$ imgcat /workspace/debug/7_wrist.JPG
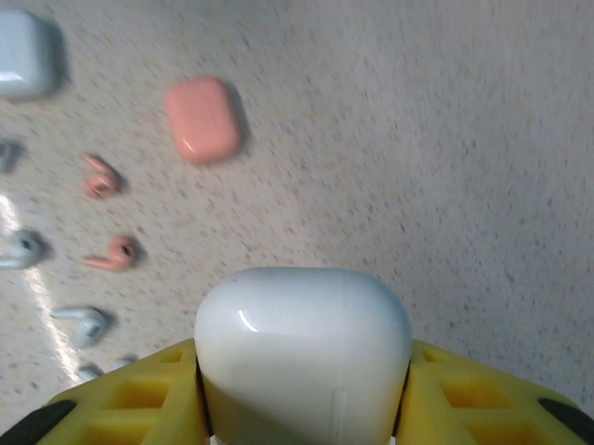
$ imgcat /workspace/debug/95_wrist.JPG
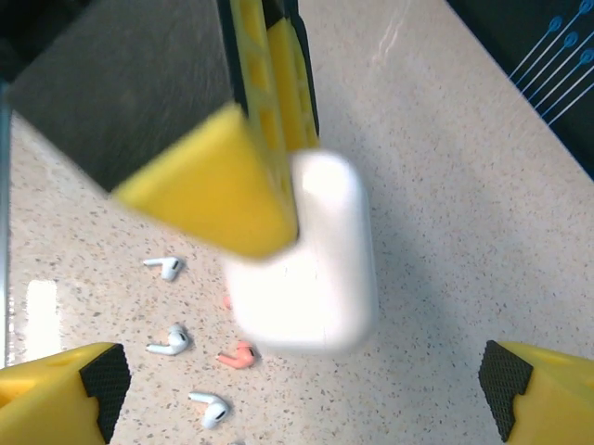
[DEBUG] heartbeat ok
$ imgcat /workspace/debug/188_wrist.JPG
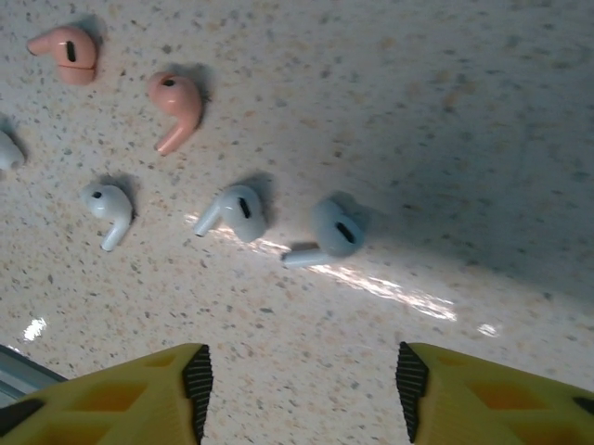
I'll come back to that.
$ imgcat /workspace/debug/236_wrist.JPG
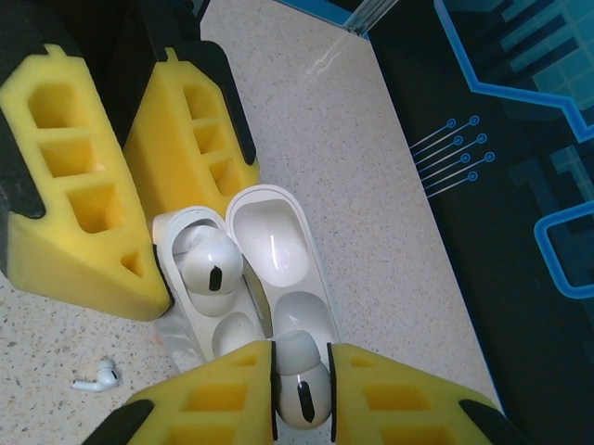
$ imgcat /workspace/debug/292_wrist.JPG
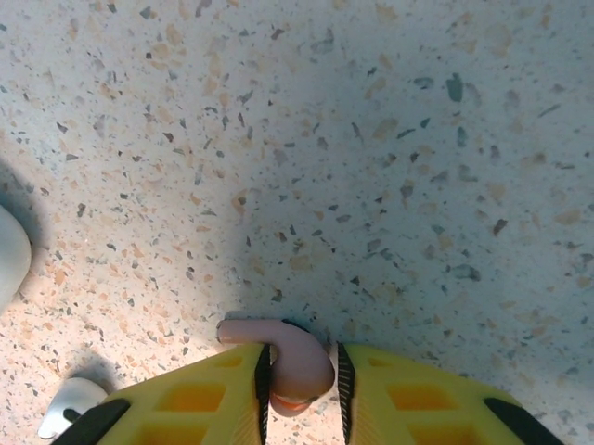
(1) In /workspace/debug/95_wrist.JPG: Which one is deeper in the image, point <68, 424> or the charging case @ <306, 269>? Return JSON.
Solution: {"result": "charging case @ <306, 269>"}
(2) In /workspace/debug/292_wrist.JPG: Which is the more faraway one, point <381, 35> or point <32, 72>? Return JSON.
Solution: {"result": "point <32, 72>"}
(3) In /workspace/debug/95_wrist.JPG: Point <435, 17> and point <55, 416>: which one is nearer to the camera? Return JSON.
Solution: {"result": "point <55, 416>"}
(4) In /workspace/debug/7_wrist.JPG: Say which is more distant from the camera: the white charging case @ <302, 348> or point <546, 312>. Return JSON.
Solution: {"result": "point <546, 312>"}
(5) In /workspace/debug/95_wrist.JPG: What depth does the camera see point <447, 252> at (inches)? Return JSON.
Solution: {"result_in": 15.8}
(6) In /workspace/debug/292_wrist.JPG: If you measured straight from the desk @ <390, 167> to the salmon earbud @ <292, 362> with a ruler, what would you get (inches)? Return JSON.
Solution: {"result_in": 1.9}
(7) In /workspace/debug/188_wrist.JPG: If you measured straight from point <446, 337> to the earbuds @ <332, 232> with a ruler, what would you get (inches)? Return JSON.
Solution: {"result_in": 2.3}
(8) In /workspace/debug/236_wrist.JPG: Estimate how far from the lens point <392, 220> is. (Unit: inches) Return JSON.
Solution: {"result_in": 24.1}
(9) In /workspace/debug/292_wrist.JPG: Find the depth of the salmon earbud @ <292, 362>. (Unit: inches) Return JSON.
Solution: {"result_in": 3.3}
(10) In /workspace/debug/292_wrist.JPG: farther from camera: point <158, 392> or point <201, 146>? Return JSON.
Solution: {"result": "point <201, 146>"}
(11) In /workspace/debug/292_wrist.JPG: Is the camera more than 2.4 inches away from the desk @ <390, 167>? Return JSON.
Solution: {"result": true}
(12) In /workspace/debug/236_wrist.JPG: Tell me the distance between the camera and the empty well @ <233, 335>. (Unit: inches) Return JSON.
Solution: {"result_in": 3.7}
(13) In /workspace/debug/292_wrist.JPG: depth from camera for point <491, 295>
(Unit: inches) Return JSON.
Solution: {"result_in": 3.1}
